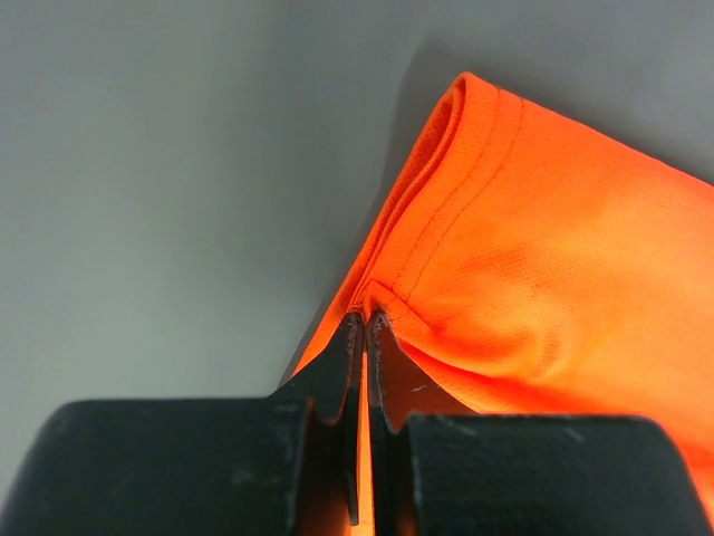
How far into the scene is the hemmed cloth at 524,223, counting from the camera? Answer in cm.
=> 13.1
I want to know how far the spot at 192,221 is from the camera. Answer in cm.
=> 14.0
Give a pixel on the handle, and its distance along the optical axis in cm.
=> no handle visible
Looking at this photo, what's the depth of the spot at 551,200? Answer in cm.
=> 12.6
